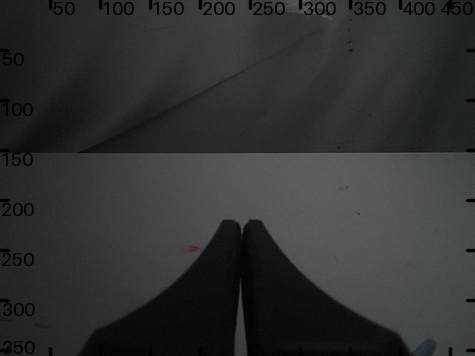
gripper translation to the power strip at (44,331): 16 centimeters left, 16 centimeters down, 14 centimeters forward
